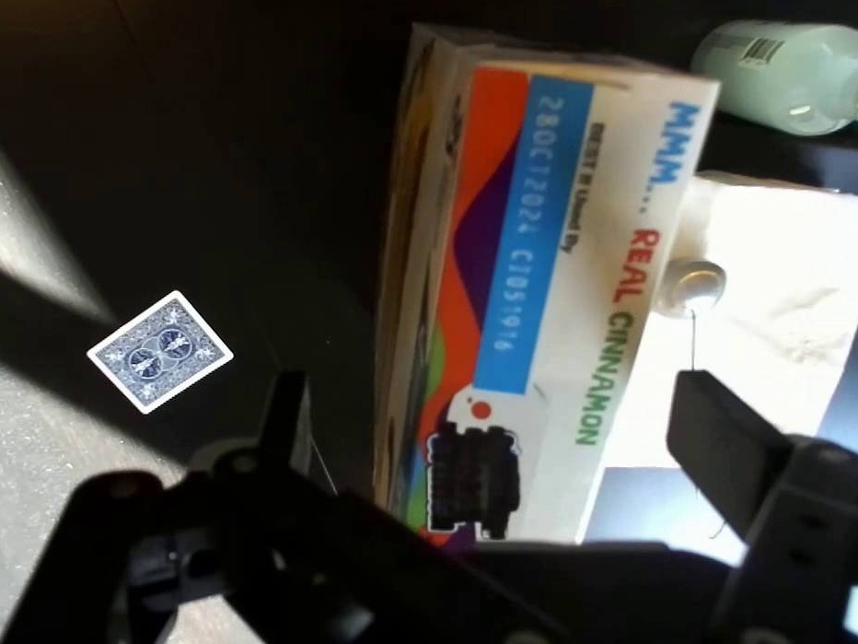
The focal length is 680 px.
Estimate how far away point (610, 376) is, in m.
0.156
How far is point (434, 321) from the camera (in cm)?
15.2
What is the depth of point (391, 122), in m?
0.414
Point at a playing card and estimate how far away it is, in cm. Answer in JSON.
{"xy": [161, 353], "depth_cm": 49.0}
